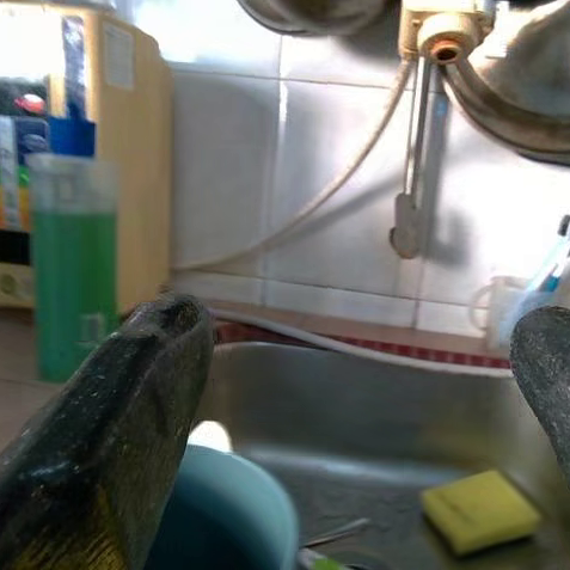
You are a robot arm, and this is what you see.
Q1. Of the yellow sponge or the green soap bottle near 73,190, which one would someone be wrong to call the one on the right in this photo?
A1. the green soap bottle

Q2. Someone told to hand over the left one of the green soap bottle near 73,190 and the yellow sponge, as seen in this photo, gives the green soap bottle near 73,190. Was that wrong?
A2. no

